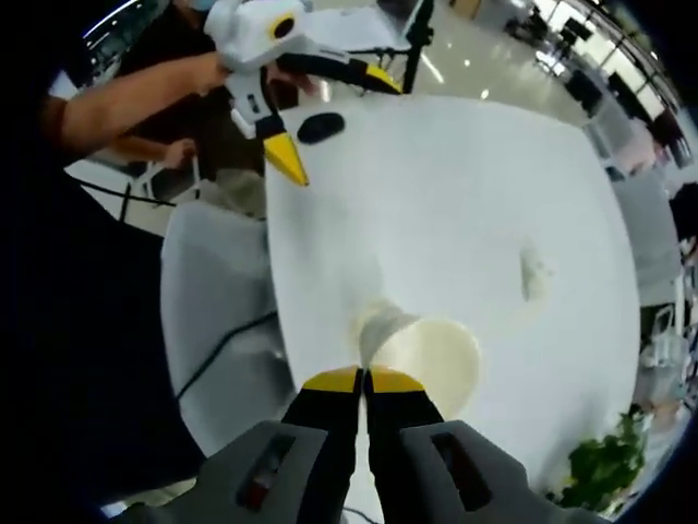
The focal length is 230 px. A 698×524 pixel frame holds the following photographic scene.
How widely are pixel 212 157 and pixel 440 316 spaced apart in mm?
826

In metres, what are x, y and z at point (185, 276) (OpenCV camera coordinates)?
(-0.226, 0.015, 0.237)

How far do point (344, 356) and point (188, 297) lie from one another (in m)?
0.246

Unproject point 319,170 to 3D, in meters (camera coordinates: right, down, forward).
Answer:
(-0.078, -0.176, 0.400)

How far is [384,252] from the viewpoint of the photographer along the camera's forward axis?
0.375m

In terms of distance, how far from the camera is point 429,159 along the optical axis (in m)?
0.412

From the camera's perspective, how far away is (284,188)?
392mm

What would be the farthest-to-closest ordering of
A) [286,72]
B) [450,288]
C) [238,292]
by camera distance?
[450,288]
[238,292]
[286,72]

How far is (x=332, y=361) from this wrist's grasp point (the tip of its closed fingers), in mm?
240

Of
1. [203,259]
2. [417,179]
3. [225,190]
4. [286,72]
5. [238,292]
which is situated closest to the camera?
[286,72]

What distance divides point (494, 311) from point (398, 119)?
0.439 metres

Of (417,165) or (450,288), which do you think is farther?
(417,165)

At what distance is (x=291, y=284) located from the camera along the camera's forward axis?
361 millimetres

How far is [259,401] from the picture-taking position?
12.08 inches

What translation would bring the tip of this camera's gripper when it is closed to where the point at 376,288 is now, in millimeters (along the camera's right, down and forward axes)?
(14, -19, 236)

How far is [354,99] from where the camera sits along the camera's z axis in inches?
17.38

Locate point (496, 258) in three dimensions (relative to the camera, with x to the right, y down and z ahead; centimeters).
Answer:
(25.3, -1.4, 37.9)

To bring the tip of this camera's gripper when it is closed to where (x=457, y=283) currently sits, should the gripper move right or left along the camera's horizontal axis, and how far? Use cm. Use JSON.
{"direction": "right", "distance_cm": 15.3}

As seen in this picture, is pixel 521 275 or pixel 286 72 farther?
pixel 521 275

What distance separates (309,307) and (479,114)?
61.3 centimetres

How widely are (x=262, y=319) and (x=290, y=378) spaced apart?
125mm

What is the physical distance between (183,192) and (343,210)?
2.673 ft

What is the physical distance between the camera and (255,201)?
109.9cm

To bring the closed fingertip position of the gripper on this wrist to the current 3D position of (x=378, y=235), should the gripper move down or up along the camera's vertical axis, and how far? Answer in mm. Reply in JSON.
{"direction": "up", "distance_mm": 105}

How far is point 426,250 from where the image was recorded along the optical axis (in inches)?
14.86

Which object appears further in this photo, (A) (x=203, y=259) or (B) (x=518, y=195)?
(B) (x=518, y=195)

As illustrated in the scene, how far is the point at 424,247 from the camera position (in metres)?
0.378
